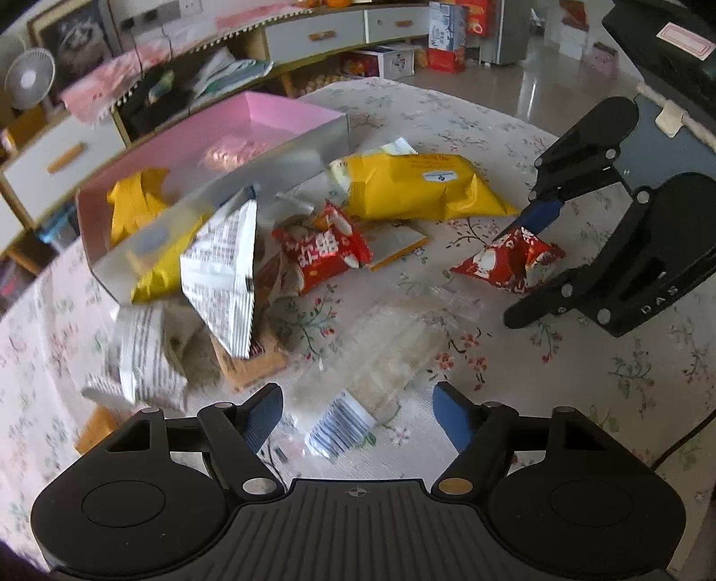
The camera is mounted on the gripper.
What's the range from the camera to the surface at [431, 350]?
about 16.5 centimetres
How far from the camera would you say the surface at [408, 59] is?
about 125.0 centimetres
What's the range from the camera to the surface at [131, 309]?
about 16.0 centimetres
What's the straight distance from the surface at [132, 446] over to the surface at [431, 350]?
about 13.8 centimetres
